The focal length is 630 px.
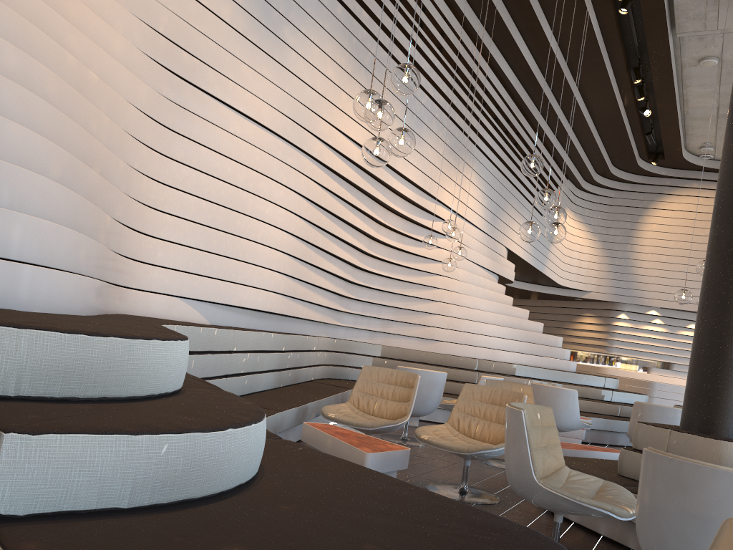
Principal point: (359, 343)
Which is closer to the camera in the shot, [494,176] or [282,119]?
[282,119]

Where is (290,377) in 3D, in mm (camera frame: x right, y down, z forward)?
(-702, 343, 6426)

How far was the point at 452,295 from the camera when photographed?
352 inches

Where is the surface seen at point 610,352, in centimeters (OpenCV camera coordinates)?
(640, 24, 1610)

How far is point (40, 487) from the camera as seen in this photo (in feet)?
4.00

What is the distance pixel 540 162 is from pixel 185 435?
13.3 ft

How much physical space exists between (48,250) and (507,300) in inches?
339

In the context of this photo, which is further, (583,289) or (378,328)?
(583,289)

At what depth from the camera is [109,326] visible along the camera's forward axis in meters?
2.06

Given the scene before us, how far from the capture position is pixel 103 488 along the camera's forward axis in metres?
1.29

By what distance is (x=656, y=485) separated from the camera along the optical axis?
215cm

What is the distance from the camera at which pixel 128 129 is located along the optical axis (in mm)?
3749

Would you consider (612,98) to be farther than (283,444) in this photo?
Yes

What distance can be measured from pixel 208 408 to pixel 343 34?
5020 millimetres

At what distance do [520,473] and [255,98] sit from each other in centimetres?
345

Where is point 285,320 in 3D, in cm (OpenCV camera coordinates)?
(-74, -23, 639)

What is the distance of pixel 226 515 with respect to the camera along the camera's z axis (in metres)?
1.42

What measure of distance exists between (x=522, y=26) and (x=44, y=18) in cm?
752

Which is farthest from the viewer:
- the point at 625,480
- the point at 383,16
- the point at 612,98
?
the point at 612,98

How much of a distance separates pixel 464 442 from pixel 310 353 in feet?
9.92

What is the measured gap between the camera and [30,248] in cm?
231

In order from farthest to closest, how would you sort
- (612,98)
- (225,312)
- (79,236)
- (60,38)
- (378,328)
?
(612,98), (378,328), (225,312), (60,38), (79,236)

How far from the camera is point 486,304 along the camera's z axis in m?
9.46
